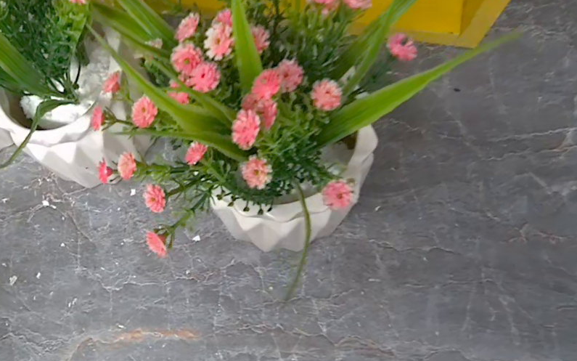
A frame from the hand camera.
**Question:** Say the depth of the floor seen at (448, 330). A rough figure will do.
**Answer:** 30 cm

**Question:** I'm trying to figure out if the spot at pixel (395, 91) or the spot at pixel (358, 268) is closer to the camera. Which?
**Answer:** The spot at pixel (395, 91)

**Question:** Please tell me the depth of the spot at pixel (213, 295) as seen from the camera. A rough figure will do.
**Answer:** 30 cm

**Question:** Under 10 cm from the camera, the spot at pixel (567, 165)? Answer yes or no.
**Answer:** No

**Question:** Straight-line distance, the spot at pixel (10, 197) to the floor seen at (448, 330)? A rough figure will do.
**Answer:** 29 cm

